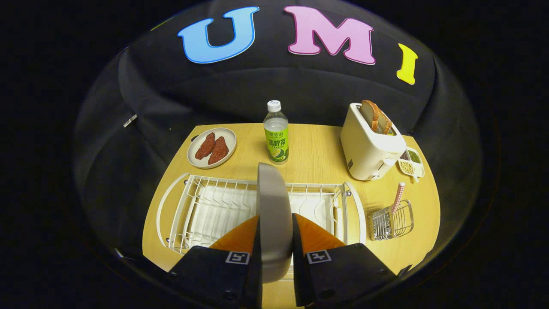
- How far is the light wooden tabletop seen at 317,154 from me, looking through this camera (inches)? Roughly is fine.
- Close to 18in.
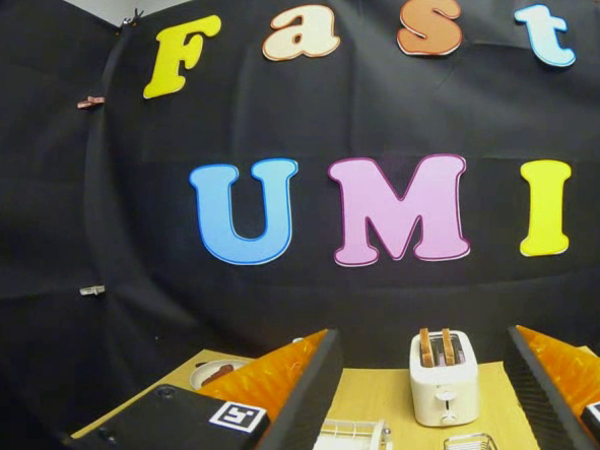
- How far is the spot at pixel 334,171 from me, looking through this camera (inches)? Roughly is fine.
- Close to 33in.
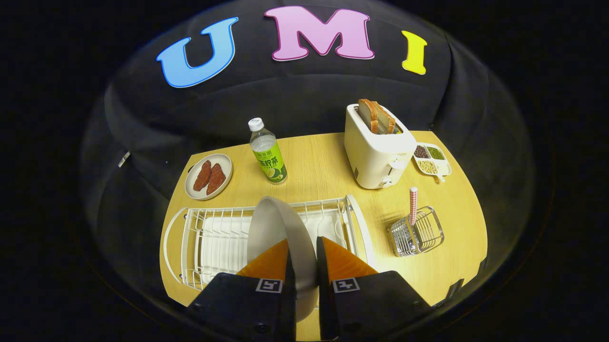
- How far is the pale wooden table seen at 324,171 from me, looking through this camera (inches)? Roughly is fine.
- Close to 18in.
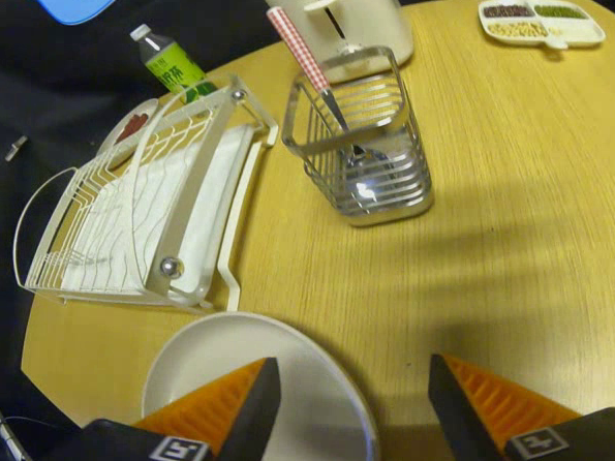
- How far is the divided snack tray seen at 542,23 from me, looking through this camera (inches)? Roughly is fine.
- Close to 10in.
